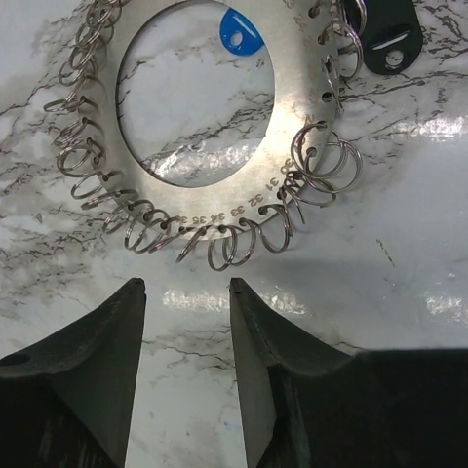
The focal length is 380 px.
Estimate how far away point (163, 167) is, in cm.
20.2
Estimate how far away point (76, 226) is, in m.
0.234
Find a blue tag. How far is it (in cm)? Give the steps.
Position in the image: (241, 38)
Endpoints: (222, 19), (255, 52)
Span in the image = √((255 - 222)² + (52 - 19)²) = 47 px
Physical span ≈ 2.2 cm
Depth = focal length · physical span / span in the image = 380 · 2.2 / 47 = 17.8 cm
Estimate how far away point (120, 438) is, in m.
0.105
